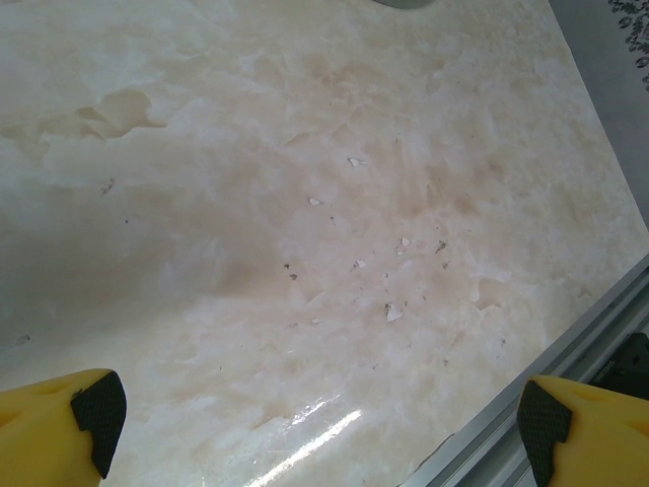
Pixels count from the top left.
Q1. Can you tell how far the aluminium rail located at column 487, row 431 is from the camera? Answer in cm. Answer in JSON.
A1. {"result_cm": 30.8}

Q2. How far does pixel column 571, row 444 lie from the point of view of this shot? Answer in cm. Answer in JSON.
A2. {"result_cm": 7.6}

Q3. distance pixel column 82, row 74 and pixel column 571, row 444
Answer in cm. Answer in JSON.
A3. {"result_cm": 26.5}

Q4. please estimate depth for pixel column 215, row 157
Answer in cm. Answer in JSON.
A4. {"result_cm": 24.6}

